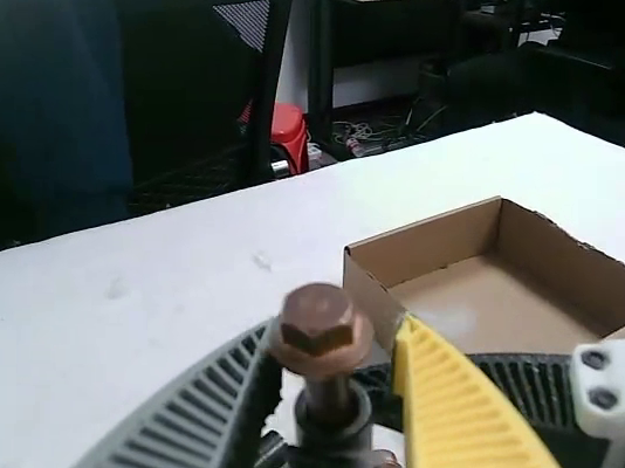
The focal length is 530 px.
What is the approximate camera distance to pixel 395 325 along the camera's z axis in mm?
319

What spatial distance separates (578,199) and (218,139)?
17.10 inches

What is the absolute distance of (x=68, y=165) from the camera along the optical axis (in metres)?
0.46

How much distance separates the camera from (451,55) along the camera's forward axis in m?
1.83

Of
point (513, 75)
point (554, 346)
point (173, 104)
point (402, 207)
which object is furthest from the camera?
point (513, 75)

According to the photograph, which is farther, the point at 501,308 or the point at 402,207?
the point at 402,207

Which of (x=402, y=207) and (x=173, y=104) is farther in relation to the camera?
(x=173, y=104)

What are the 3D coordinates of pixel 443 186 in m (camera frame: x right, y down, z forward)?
(0.130, -0.047, 0.522)

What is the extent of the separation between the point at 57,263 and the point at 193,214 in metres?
0.12

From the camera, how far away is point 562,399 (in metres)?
0.12

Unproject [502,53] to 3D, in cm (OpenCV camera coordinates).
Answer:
(58.2, -55.3, 159.7)

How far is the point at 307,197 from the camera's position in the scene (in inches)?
19.99

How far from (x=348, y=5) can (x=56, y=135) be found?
1499mm

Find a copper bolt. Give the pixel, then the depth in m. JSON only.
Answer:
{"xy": [318, 336], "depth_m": 0.099}

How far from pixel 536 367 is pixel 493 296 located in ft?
0.86

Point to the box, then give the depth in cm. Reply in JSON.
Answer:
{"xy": [421, 246], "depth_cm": 38.4}

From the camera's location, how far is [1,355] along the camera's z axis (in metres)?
0.34

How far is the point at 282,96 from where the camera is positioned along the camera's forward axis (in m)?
1.87

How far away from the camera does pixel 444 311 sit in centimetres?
36.7
